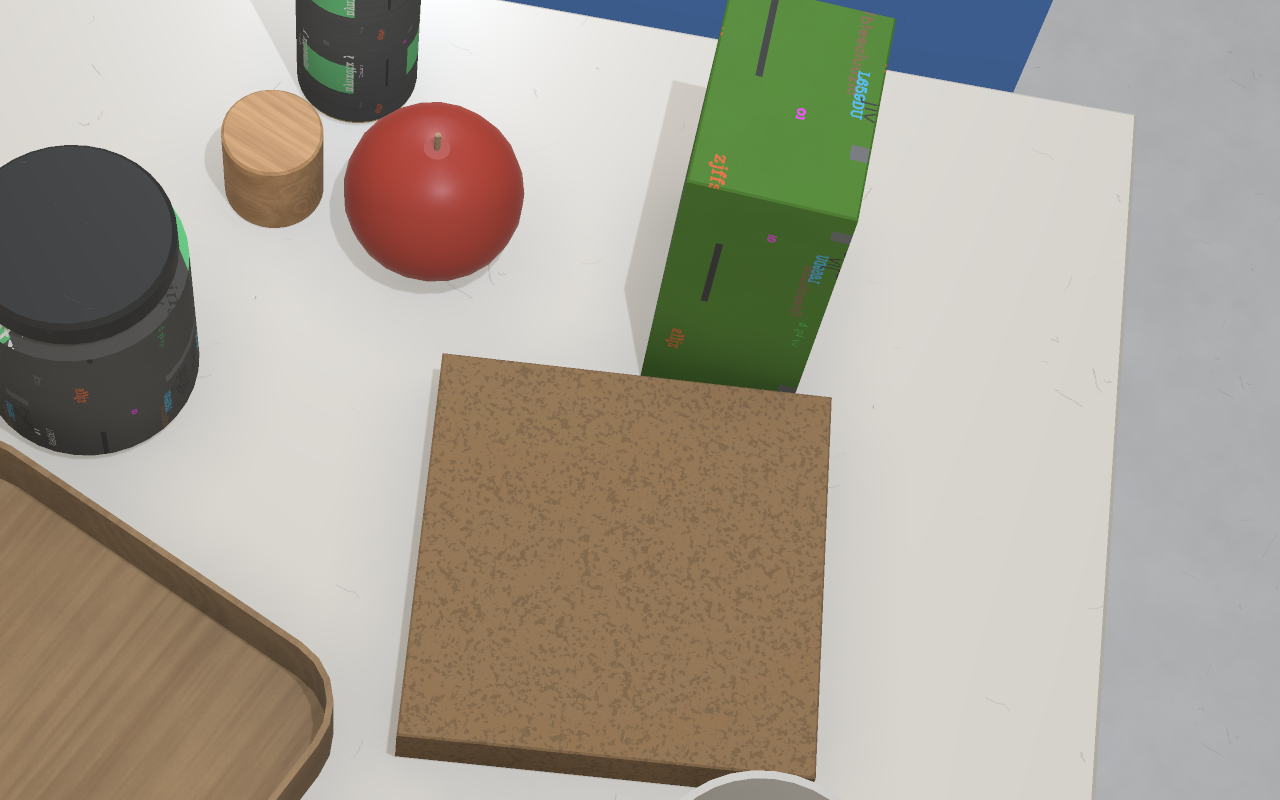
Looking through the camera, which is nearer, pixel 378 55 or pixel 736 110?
pixel 736 110

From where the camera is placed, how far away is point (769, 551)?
3.383 feet

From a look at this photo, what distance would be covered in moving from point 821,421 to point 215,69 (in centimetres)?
31.6

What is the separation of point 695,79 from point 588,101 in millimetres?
51

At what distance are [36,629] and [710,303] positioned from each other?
0.972 ft

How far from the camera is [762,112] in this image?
963 millimetres

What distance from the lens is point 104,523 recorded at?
1003 millimetres

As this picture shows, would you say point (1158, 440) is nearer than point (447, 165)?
No

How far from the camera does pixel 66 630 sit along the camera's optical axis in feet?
3.310

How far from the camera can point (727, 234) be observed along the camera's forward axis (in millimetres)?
974

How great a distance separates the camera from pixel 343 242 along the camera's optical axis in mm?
1103

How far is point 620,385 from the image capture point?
105.7 centimetres

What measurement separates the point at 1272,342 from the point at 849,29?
1140 millimetres

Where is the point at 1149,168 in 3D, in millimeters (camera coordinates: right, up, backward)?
(419, 190, -2100)

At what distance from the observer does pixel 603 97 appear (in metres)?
1.151

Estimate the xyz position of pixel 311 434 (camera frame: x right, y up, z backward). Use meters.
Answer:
(-0.137, -0.014, -1.061)

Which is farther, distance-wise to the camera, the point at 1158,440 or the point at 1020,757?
the point at 1158,440
